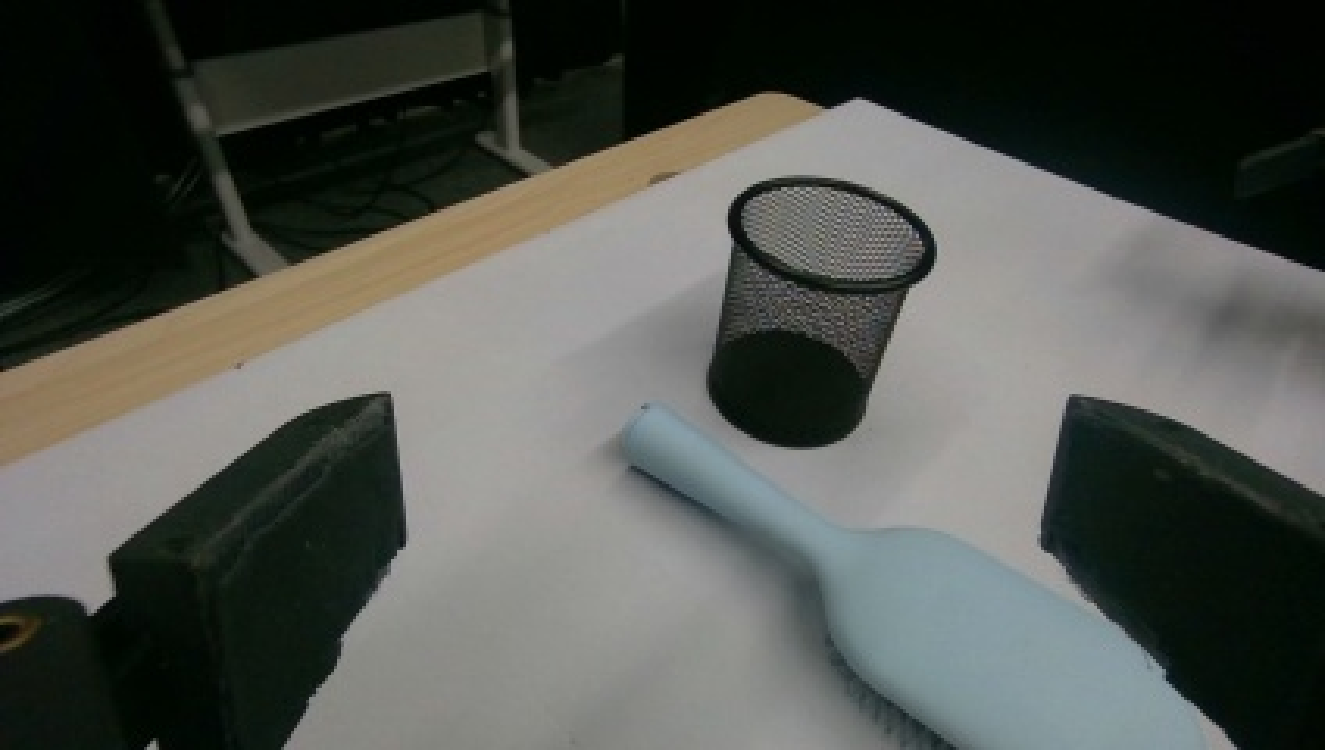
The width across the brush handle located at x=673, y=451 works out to 2.3 centimeters.
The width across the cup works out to 7.5 centimeters.
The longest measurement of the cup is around 12.8 centimeters.
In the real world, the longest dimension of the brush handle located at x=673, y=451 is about 9.9 centimeters.
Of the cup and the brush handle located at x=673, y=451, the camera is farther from the cup.
